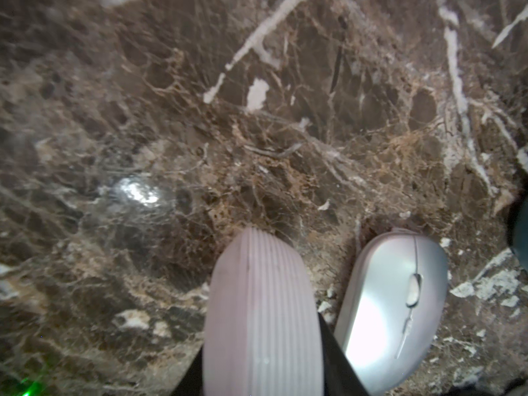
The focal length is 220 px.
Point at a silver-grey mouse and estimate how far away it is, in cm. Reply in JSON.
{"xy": [391, 310], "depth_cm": 11.1}
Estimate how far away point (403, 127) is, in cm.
10.8
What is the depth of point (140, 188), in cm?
9.4
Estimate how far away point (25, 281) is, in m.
0.096
